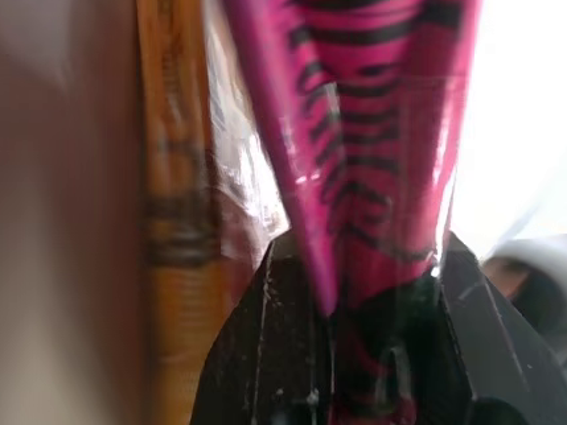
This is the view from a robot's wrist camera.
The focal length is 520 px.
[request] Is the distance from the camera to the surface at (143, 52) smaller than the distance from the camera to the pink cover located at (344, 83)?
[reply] No.
